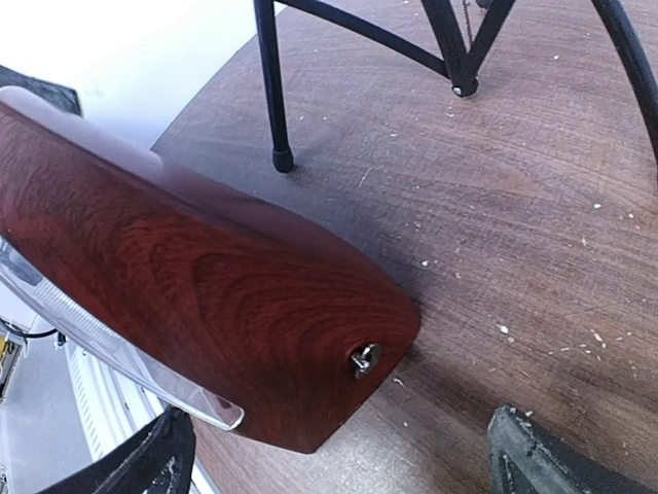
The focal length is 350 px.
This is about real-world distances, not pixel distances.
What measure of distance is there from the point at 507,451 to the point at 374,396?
10.4 cm

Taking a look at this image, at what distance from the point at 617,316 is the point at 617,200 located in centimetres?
6.9

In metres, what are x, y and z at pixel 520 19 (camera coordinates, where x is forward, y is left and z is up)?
(0.265, -0.188, 0.226)

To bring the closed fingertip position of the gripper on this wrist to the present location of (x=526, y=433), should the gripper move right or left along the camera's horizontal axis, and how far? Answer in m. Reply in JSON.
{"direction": "right", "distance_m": 0.046}

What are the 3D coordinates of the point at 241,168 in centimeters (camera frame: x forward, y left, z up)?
(35.1, 9.7, 8.0)

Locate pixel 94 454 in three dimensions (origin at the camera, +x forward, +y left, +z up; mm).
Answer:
(254, 246, -215)

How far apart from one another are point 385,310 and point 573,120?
0.605ft

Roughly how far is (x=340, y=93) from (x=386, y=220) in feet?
0.577

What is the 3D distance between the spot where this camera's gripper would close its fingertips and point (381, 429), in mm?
85

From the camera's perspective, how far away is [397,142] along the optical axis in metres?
0.258

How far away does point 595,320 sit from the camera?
13.4 centimetres

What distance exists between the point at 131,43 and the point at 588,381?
76.1cm

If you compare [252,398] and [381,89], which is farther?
[381,89]

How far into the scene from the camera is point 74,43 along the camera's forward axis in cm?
42.8

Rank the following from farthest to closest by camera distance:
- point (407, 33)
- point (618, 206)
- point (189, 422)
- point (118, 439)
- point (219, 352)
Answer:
point (407, 33), point (118, 439), point (618, 206), point (219, 352), point (189, 422)

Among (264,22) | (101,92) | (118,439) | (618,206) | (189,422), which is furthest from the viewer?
(101,92)

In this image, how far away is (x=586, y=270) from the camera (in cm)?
14.8

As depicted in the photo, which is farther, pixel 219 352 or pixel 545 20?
pixel 545 20

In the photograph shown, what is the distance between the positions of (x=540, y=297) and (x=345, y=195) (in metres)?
0.153

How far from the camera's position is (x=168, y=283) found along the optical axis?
3.85 inches

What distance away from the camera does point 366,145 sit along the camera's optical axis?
27.3 cm

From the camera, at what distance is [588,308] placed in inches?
5.48

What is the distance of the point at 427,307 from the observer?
0.185 m

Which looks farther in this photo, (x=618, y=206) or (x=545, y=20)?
(x=545, y=20)

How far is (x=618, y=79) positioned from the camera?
182mm

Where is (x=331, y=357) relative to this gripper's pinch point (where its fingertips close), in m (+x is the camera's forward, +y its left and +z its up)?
(0.051, 0.003, 0.007)

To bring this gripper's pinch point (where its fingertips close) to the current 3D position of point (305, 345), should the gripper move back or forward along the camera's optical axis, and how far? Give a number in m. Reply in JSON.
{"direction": "forward", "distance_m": 0.041}
